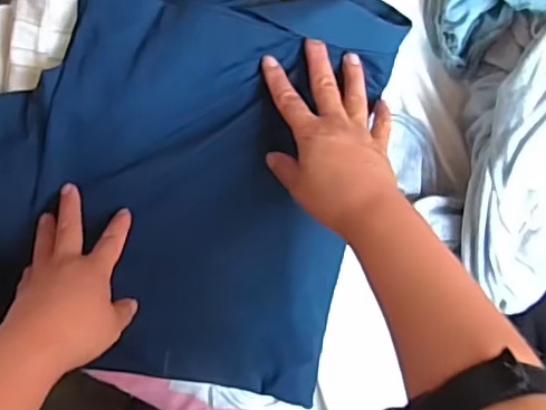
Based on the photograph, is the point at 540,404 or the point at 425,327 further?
the point at 425,327

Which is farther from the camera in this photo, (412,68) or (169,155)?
(412,68)

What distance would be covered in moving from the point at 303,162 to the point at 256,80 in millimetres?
88

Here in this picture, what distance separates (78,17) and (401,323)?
13.24 inches

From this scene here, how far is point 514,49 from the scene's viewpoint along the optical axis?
1.837 ft

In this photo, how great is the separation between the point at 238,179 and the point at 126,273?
12.5cm

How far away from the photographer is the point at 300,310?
0.558 m

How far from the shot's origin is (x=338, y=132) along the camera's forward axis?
1.535 feet

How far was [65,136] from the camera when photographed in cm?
50.3

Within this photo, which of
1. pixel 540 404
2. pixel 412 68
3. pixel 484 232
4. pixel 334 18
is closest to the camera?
pixel 540 404

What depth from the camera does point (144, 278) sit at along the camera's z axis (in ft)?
1.809

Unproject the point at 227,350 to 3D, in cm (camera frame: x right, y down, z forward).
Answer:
(-4.0, 12.8, 56.7)

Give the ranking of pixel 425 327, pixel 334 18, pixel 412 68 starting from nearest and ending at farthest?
pixel 425 327 → pixel 334 18 → pixel 412 68

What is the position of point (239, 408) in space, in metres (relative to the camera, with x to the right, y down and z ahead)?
(-0.033, 0.202, 0.640)

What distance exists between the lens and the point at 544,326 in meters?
0.630

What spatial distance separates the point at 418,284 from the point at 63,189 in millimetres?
309

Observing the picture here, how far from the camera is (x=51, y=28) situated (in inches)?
20.04

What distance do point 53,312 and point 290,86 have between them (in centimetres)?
23.7

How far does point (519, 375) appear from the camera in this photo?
12.32 inches

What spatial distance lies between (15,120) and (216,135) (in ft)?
0.520

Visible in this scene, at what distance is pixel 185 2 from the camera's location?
48.4 centimetres

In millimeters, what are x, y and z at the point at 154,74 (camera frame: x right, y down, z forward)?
(-91, -101, 500)
